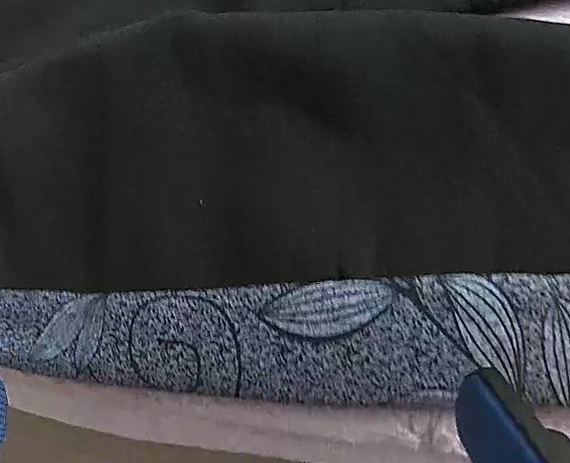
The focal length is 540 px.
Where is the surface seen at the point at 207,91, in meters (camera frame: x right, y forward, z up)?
(-0.033, 0.222, 0.060)

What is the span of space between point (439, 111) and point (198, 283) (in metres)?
0.116

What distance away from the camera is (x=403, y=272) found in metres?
0.190

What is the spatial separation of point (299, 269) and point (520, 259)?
83 millimetres

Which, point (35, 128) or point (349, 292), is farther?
point (35, 128)

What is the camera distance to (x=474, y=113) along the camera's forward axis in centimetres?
19.1

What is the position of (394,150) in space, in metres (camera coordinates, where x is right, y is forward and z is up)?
(0.041, 0.197, 0.030)

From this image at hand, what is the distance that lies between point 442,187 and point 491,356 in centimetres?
6.4

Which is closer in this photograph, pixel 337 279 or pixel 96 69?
pixel 337 279

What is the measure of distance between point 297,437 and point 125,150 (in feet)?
0.494

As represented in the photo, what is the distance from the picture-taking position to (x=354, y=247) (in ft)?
0.645

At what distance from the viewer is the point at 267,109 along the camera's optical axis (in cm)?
21.2

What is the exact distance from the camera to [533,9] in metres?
0.220

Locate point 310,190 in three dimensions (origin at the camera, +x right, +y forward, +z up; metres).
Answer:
(0.010, 0.204, 0.016)

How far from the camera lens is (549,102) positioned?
0.606 feet

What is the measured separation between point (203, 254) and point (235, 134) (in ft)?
0.167

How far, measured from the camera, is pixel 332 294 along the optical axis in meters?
0.193

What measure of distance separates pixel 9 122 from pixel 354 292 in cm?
21.3

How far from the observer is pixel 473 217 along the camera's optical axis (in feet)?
0.614

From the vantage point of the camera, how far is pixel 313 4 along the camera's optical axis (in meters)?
0.239
